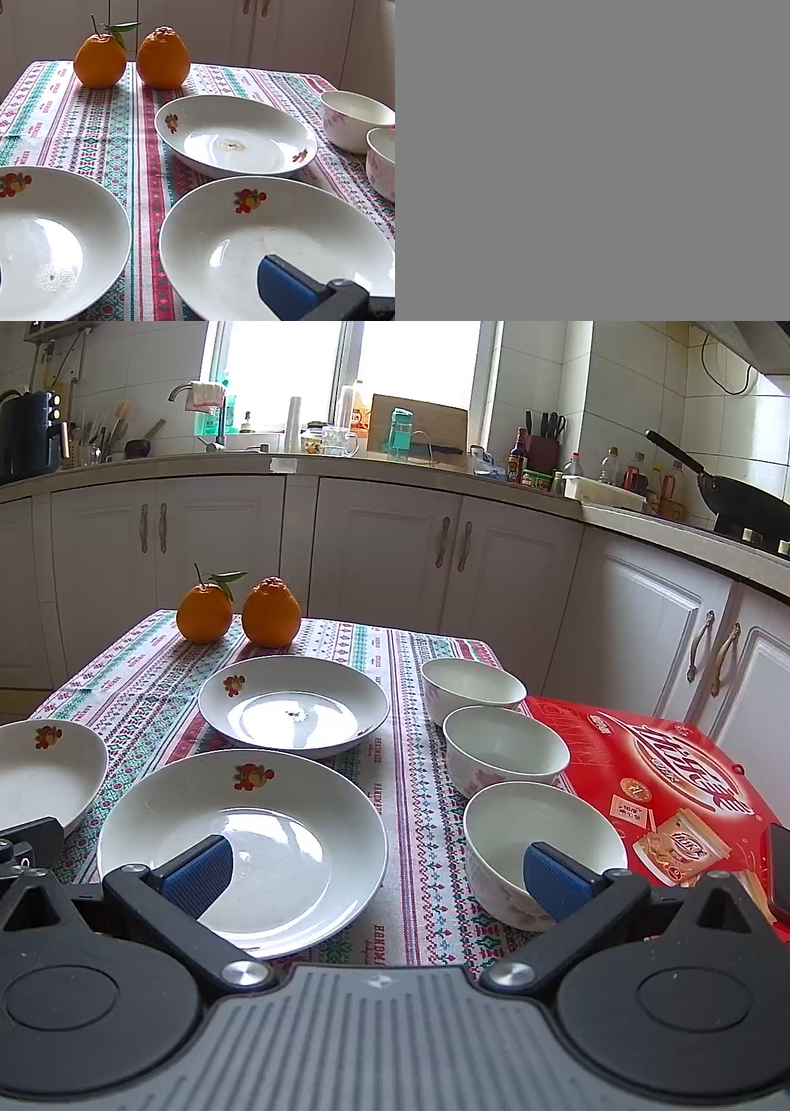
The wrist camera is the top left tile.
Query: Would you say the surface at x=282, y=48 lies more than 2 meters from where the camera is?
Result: no
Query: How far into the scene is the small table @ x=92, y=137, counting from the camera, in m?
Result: About 0.443 meters from the camera.
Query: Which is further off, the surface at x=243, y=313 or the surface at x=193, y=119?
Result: That would be the surface at x=193, y=119.
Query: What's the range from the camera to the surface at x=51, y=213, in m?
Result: Its depth is about 0.308 meters.
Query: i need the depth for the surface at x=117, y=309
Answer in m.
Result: About 0.245 meters.
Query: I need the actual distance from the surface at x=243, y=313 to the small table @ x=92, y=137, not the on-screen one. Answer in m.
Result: That's roughly 0.277 meters.
